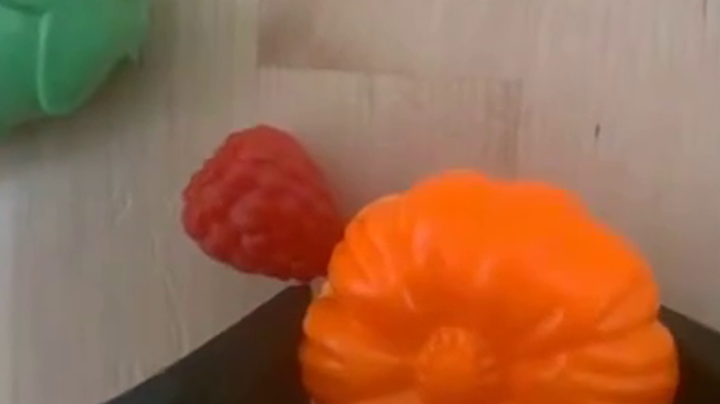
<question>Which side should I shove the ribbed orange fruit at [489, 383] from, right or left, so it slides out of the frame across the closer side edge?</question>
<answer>left</answer>
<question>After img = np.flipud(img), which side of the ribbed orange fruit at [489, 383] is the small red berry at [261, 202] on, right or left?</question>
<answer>left</answer>
